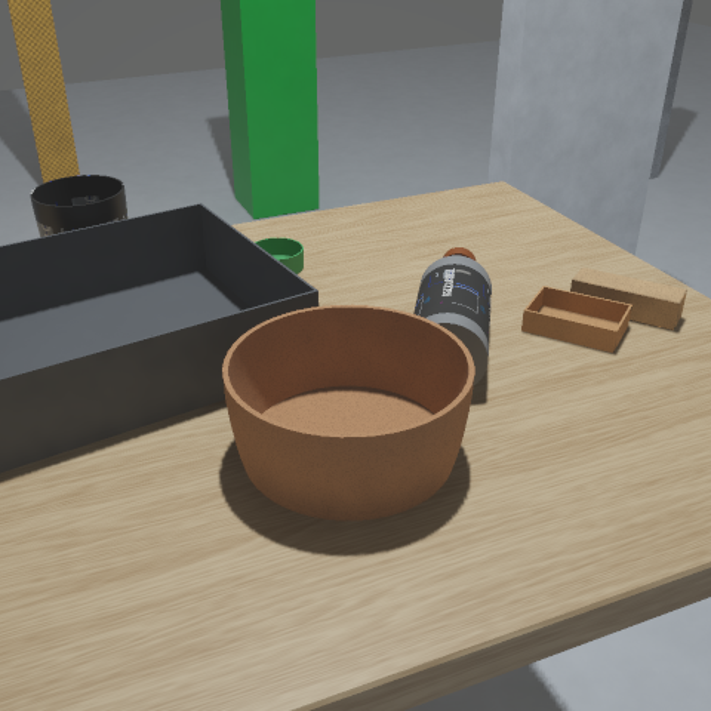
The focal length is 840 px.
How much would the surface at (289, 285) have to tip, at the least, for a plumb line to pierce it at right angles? 90 degrees
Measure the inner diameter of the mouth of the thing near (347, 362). 148 mm
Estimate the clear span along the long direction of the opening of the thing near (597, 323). 71 mm
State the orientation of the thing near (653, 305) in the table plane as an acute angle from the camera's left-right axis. 30 degrees
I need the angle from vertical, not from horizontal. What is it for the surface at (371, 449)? 2 degrees
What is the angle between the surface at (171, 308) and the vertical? 90 degrees
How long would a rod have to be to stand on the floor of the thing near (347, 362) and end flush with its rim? 61 mm
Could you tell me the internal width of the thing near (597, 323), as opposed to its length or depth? 47 mm
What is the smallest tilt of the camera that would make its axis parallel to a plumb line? 59 degrees
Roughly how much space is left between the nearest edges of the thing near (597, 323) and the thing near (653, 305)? 9 mm
